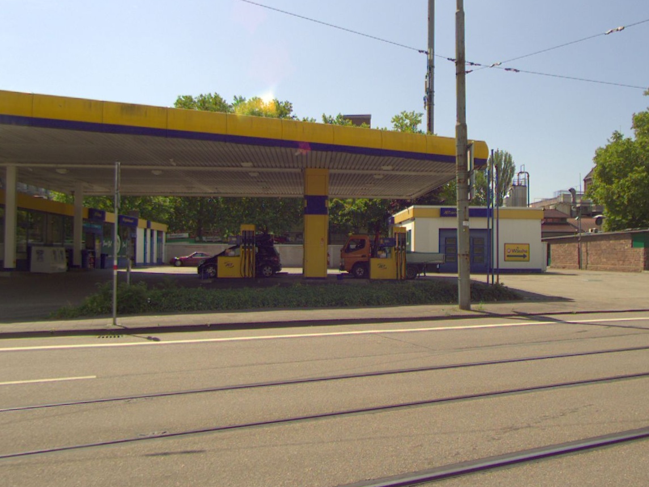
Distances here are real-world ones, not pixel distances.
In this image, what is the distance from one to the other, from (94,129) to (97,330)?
849cm

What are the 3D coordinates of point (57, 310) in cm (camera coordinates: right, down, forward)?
(-646, 155, 1376)

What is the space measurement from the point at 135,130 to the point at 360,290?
818cm

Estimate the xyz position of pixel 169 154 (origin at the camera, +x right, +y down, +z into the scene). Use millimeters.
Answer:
(-6001, -3329, 21817)

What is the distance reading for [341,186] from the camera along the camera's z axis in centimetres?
3319

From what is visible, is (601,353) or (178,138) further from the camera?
(178,138)

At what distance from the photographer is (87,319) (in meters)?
11.9

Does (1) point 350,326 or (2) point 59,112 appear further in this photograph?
(2) point 59,112

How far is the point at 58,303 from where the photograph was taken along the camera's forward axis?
1384 centimetres

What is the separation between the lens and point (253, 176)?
1122 inches

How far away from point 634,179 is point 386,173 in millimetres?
28928

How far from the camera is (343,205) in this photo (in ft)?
161

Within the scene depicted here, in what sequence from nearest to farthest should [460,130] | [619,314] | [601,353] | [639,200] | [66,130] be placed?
[601,353] < [619,314] < [460,130] < [66,130] < [639,200]

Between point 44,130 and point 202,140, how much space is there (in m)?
4.85

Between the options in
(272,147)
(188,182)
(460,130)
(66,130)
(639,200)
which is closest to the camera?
(460,130)

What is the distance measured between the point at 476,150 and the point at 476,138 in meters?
0.43

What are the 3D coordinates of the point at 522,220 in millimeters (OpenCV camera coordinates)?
(14153, -1589, 39418)

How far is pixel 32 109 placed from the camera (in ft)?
51.6

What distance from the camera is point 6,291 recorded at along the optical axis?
17.3m

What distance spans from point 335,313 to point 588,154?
4605cm

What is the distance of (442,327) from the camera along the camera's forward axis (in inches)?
441

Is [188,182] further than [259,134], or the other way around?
[188,182]

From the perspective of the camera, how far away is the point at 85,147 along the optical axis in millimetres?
20808
